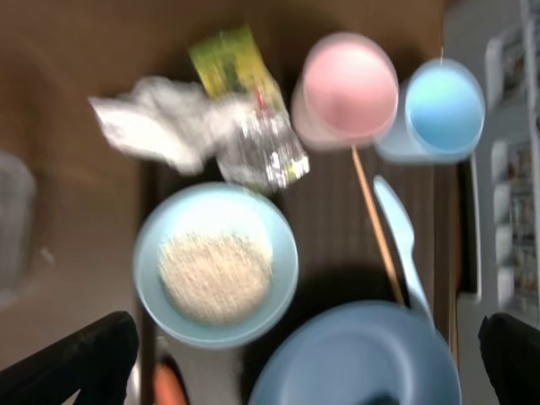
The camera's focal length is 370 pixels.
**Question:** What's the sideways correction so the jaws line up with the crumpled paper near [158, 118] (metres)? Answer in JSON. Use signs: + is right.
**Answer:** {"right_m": -0.121}

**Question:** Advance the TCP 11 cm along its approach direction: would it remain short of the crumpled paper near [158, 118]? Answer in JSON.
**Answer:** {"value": true}

